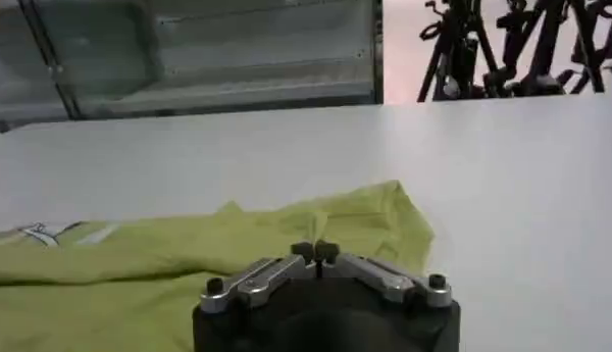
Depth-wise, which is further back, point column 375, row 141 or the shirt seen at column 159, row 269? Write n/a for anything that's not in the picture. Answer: Point column 375, row 141.
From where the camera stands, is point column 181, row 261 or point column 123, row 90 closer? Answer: Point column 181, row 261.
